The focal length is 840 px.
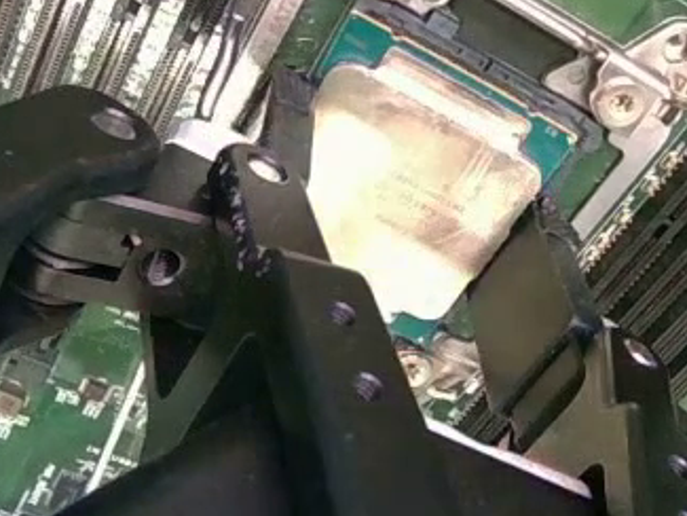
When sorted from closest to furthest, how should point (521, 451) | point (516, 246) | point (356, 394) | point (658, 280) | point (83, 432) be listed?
point (356, 394)
point (521, 451)
point (516, 246)
point (658, 280)
point (83, 432)

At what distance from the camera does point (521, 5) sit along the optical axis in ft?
0.449

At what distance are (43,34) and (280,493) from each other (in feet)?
0.334

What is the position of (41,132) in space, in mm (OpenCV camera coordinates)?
(-35, -14, 96)

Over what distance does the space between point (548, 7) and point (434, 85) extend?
0.023 meters

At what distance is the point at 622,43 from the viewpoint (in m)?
0.144

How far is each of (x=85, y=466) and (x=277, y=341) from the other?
0.140m

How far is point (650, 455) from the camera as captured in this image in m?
0.094

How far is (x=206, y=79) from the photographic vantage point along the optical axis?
0.484ft

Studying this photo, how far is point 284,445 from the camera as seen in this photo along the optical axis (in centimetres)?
7.6

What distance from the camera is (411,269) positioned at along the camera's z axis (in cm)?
15.4

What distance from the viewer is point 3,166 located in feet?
0.288

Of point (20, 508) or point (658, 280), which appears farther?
point (20, 508)

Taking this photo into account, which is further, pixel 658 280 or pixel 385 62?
pixel 658 280

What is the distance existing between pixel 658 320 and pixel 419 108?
7.7cm

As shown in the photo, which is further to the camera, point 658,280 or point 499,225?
point 658,280

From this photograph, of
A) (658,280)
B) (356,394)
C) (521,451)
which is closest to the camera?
(356,394)

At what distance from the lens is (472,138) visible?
140 millimetres

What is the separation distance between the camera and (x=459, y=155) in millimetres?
141

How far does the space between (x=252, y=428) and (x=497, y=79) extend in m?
0.088

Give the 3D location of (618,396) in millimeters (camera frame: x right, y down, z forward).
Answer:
(35, 18, 107)

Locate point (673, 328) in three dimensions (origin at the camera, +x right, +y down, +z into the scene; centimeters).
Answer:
(7.0, 1.5, 17.7)

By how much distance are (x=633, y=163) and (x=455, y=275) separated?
0.129 ft
